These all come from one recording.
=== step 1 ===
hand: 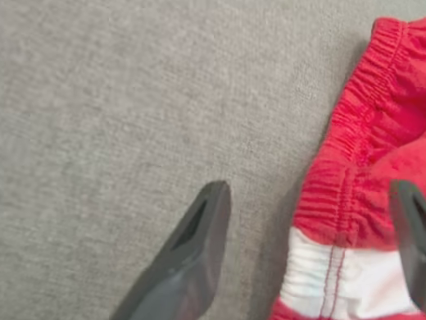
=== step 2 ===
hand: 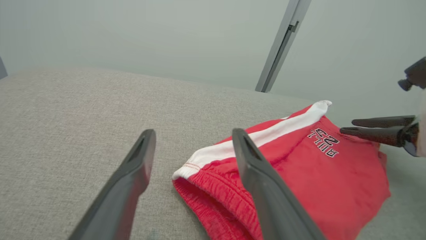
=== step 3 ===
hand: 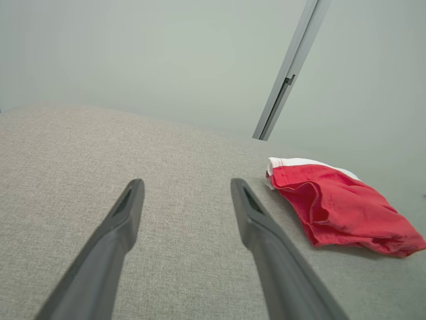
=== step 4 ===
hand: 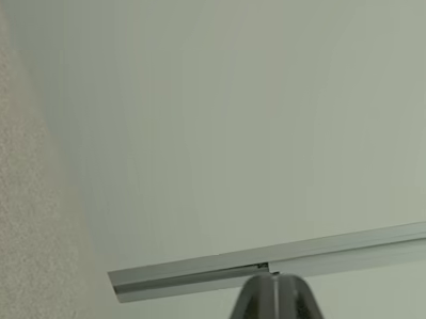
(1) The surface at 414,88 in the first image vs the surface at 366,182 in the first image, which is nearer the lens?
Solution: the surface at 366,182 in the first image
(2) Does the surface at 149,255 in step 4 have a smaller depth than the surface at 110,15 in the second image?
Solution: no
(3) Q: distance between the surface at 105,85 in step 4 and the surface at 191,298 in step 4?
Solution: 35.1 centimetres
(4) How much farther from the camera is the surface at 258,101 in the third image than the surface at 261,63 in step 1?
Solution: 61.5 centimetres
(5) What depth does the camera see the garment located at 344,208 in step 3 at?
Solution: 25.5 centimetres
